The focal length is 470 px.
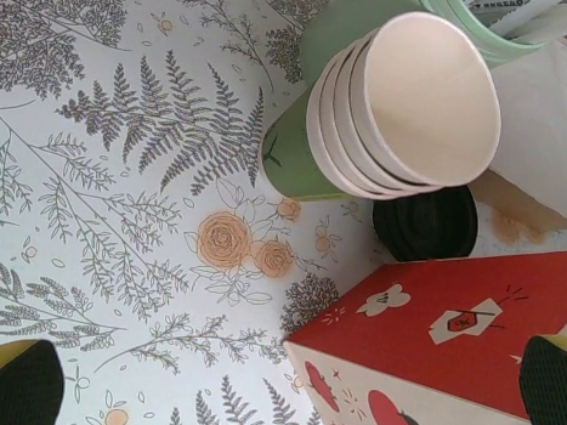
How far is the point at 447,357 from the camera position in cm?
21.5

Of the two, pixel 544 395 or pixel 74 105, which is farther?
pixel 74 105

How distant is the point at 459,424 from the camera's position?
0.631 ft

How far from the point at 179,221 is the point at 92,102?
0.318ft

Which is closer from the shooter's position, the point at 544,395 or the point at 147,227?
the point at 544,395

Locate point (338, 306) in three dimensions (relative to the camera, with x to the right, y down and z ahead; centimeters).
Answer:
(4.0, 6.9, 35.4)

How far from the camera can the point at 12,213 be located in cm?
28.0

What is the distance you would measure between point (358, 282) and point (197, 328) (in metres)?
0.13

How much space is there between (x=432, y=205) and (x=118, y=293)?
0.836ft

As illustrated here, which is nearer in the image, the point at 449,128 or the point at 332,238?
the point at 449,128

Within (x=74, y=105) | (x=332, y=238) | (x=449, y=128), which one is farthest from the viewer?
(x=332, y=238)

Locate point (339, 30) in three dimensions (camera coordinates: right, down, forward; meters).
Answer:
(0.040, -0.130, 0.332)

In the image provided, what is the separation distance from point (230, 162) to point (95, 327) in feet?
0.47

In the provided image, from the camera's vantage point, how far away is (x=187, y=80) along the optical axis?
337 mm

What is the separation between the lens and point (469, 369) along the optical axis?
7.81 inches

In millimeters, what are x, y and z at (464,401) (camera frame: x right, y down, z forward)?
(69, 71, 183)

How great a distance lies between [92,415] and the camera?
0.946 ft

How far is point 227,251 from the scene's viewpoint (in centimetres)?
33.7

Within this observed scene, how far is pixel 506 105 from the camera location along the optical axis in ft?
1.34

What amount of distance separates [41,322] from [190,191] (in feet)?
0.40

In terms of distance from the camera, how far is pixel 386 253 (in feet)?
1.30

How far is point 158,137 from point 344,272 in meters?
0.17

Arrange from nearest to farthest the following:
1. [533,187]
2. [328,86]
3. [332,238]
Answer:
1. [328,86]
2. [332,238]
3. [533,187]
